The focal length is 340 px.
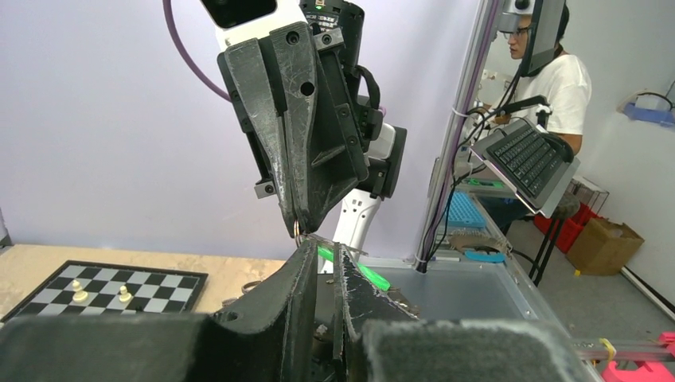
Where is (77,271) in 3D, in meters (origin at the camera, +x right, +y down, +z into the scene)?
(-0.579, 0.170, 0.737)

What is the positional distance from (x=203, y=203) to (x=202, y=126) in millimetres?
195

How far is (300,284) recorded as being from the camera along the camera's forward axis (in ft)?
0.326

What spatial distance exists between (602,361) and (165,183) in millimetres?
1035

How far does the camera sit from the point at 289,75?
189 mm

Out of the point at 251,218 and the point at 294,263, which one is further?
the point at 251,218

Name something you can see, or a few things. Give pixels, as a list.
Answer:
- keyring (298,231)

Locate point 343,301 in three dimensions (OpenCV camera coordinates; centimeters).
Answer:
(0.0, 2.7, 8.7)

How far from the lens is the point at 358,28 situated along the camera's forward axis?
281mm

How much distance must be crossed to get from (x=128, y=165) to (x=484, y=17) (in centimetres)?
80.8

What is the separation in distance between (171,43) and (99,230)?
512 mm

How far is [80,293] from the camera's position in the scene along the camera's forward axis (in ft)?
2.221

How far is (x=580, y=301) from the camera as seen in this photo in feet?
6.841

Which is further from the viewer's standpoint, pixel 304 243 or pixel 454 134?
pixel 454 134

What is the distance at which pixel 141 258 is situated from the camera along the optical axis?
820mm

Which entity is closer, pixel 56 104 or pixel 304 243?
pixel 304 243

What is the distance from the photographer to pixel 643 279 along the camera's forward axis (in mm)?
2232

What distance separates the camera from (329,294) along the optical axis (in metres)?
0.581
